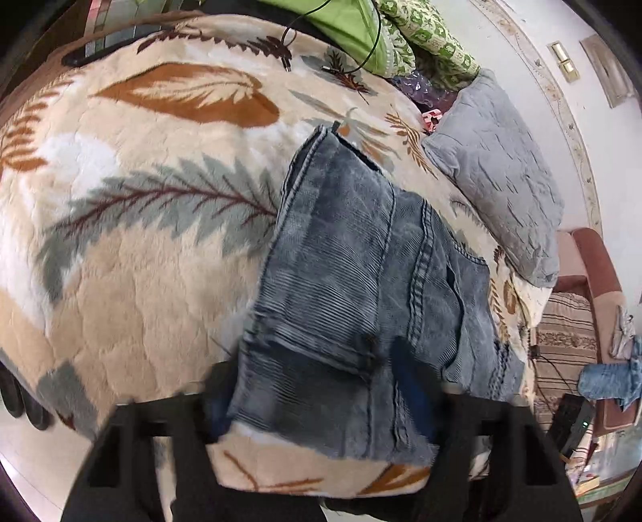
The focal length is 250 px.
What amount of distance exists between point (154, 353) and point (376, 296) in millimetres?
118

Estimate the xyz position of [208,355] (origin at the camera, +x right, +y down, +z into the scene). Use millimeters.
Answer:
(-53, 38, 106)

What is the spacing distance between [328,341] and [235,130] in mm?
158

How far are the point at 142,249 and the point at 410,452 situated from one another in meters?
0.194

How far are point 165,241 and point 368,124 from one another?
31.7cm

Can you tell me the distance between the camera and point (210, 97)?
0.145 meters

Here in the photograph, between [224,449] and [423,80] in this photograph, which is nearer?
[224,449]

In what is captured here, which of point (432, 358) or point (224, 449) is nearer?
point (224, 449)

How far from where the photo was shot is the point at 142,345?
0.089 m

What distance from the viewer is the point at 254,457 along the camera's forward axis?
10.8cm

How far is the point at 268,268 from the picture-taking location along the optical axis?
0.108 metres

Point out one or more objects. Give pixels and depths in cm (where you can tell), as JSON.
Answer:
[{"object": "grey quilted pillow", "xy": [498, 172], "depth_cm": 42.1}, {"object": "leaf-patterned blanket", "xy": [141, 280], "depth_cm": 9.6}, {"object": "brown chair", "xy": [594, 274]}, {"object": "black cable", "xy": [375, 43]}]

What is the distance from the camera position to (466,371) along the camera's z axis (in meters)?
0.203

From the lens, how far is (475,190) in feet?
1.530

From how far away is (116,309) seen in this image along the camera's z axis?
0.085 meters

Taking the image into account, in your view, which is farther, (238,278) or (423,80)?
(423,80)

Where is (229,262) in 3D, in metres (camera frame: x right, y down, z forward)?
(-0.048, -0.007, 0.125)

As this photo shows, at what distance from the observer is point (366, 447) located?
4.35 inches
